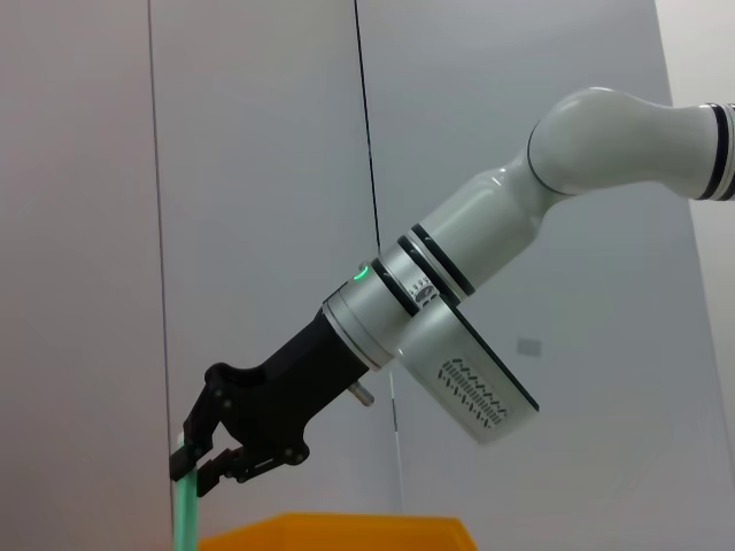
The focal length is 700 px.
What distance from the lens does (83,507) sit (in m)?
0.530

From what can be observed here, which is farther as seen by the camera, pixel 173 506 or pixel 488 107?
pixel 488 107

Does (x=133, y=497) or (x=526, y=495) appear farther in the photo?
(x=526, y=495)

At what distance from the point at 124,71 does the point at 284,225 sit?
24.5 cm

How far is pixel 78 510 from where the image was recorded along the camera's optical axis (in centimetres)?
52.6

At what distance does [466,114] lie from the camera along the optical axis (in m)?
0.961

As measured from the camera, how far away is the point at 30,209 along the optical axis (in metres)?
0.540

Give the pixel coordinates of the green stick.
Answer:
[184,510]

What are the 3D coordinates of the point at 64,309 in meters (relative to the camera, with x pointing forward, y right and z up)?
(0.549, -0.229, -0.024)

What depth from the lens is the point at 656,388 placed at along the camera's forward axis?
79.5 centimetres

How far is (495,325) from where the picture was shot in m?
0.897

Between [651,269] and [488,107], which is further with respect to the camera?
[488,107]

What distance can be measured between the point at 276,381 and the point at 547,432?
1.656 ft

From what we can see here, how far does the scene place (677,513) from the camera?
765 millimetres

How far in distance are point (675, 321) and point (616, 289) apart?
0.241 feet

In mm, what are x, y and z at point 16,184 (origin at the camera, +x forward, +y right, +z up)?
(534, -259, 71)

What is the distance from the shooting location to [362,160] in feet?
3.304

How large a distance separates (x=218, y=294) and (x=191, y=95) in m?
0.207
